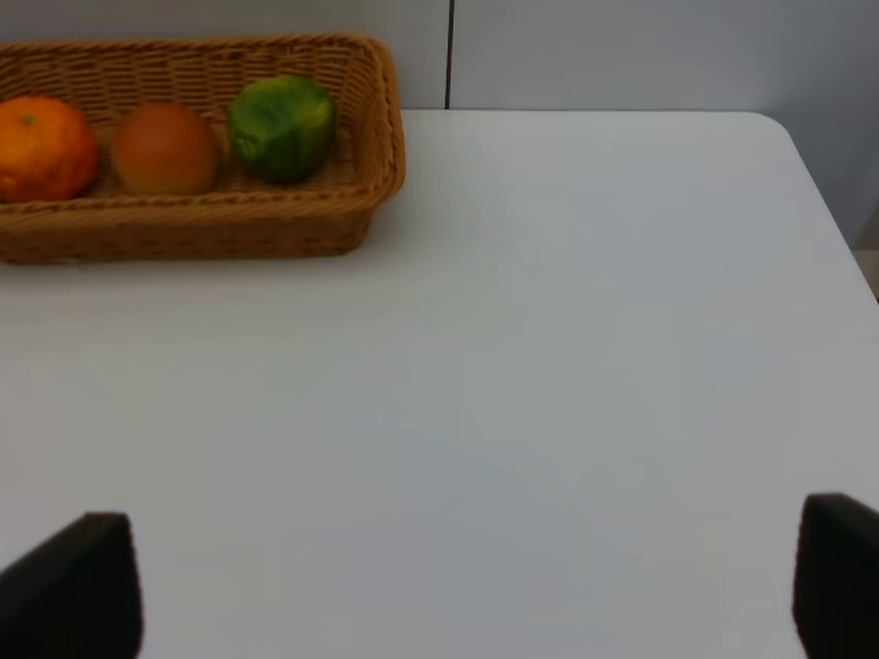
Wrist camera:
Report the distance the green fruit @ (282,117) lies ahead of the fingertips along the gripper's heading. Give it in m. Moving straight along its axis, the tool tip reaches the level of the green fruit @ (282,117) after 0.428 meters.
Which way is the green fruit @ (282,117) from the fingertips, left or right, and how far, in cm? The horizontal offset in the image from the tool tip to the green fruit @ (282,117) is 9.9 centimeters to the left.
